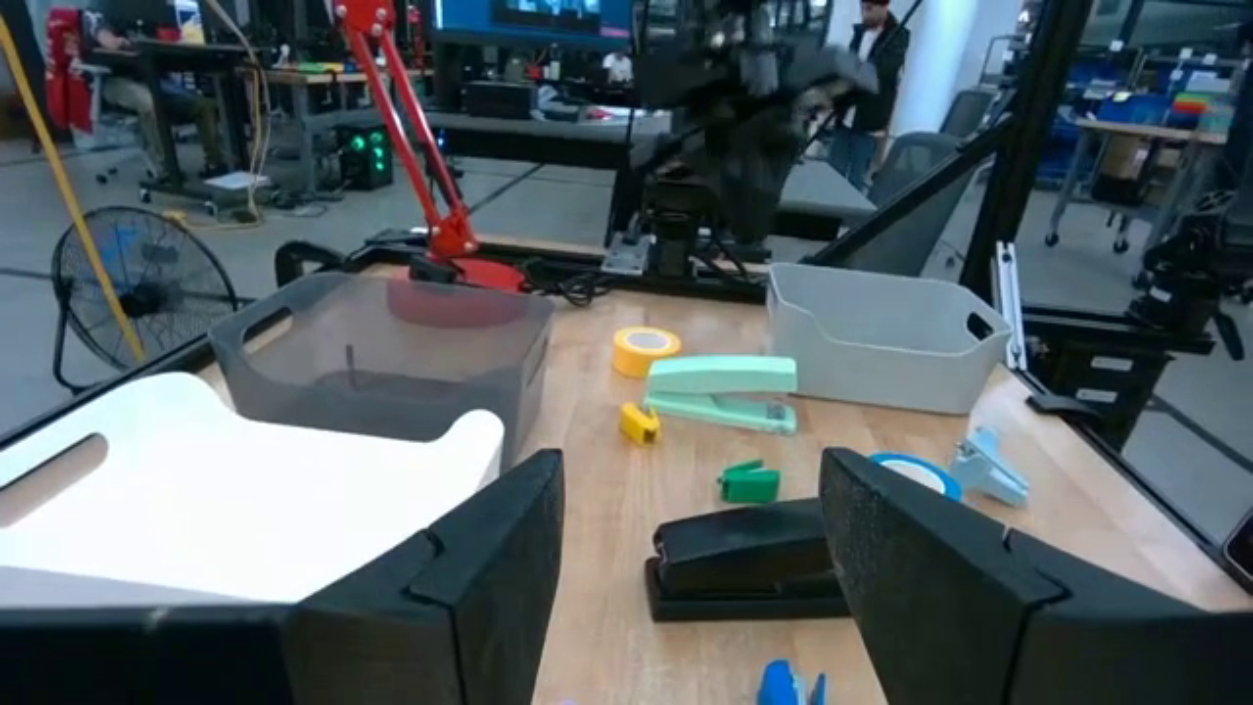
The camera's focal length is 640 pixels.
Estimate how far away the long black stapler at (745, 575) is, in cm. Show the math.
Physical size ≈ 5.3 cm
Opposite edges: (741, 510), (748, 619)
Size in pixels = sqrt((748 - 741)^2 + (619 - 510)^2) = 109 px
Distance from the camera = focal length * physical size / size in pixels = 640 * 5.3 / 109 = 31.1 cm
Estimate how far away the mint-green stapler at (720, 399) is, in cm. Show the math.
Physical size ≈ 5.2 cm
Opposite edges: (720, 357), (720, 423)
Size in pixels = 423 - 357 = 66 px
Distance from the camera = focal length * physical size / size in pixels = 640 * 5.2 / 66 = 50.4 cm
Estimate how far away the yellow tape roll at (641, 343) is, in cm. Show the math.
Physical size ≈ 5.7 cm
Opposite edges: (613, 352), (678, 352)
Size in pixels = 678 - 613 = 65 px
Distance from the camera = focal length * physical size / size in pixels = 640 * 5.7 / 65 = 56.1 cm
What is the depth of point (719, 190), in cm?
43.8
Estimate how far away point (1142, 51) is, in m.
4.352
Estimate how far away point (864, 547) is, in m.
0.090
